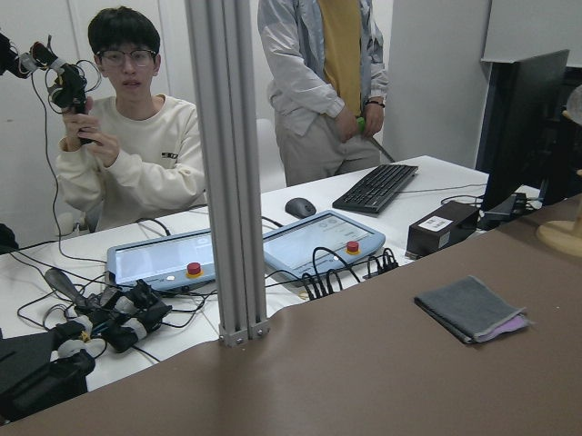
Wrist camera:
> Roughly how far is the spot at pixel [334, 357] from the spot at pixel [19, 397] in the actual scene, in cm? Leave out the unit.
38.7
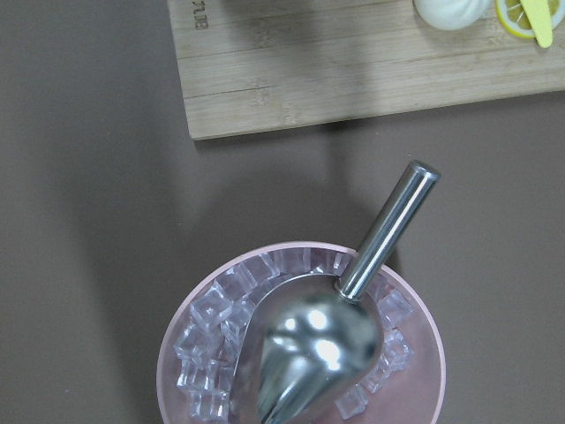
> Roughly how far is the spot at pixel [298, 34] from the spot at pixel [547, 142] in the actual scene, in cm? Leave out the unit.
23.6
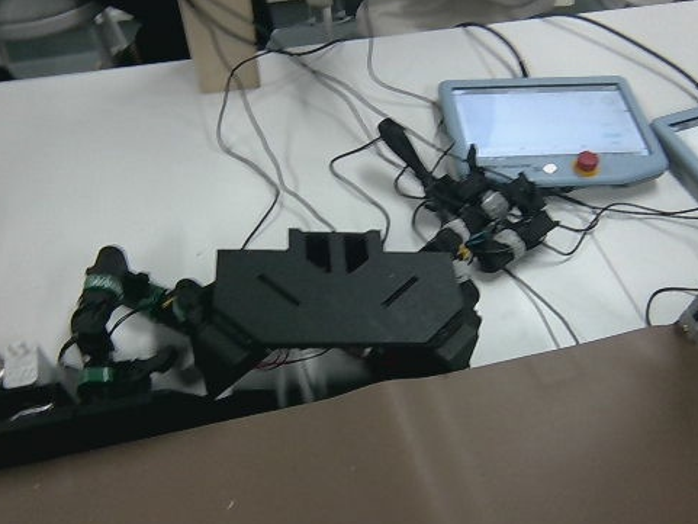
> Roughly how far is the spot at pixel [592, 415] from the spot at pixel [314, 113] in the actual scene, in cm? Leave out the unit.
62.4
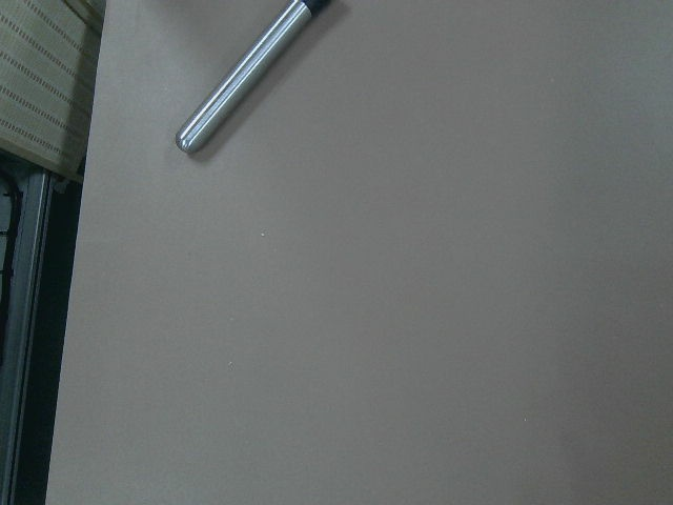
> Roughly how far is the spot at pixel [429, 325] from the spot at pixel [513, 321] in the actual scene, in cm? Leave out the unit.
6.9
